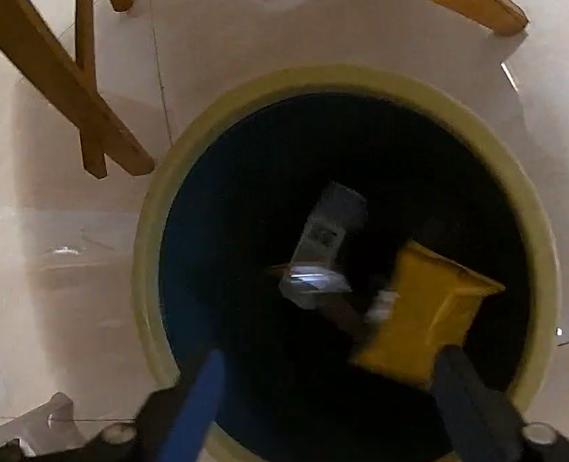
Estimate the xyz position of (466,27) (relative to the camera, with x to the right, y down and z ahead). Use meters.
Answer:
(0.191, -0.225, 0.378)

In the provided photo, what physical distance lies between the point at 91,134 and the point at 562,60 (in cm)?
49.2

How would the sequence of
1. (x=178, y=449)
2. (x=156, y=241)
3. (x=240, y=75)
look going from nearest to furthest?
(x=178, y=449), (x=156, y=241), (x=240, y=75)

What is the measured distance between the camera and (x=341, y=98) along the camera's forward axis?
0.673 feet

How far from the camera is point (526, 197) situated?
6.25 inches

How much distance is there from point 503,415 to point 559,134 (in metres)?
0.374

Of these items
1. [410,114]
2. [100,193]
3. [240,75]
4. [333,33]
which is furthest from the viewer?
[100,193]

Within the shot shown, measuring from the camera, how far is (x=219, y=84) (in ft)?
1.698

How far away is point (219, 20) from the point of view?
1.703 feet

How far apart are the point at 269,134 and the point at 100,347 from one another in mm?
567

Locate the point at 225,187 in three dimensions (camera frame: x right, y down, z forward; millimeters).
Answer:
(-39, -29, 270)

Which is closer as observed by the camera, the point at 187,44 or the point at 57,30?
the point at 187,44

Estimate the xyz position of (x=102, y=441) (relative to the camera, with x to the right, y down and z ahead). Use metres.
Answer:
(-0.038, 0.042, 0.070)

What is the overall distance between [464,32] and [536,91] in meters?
0.102

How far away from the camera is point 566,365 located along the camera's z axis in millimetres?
336

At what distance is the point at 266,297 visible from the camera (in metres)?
0.348

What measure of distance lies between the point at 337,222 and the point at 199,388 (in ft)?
0.785

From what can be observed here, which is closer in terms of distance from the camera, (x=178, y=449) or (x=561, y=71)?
(x=178, y=449)

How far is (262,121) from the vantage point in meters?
0.228

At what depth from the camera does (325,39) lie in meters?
0.452

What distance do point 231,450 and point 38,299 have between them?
70.5 cm

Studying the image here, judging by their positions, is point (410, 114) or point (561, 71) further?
point (561, 71)

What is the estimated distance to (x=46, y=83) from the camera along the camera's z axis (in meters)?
0.273
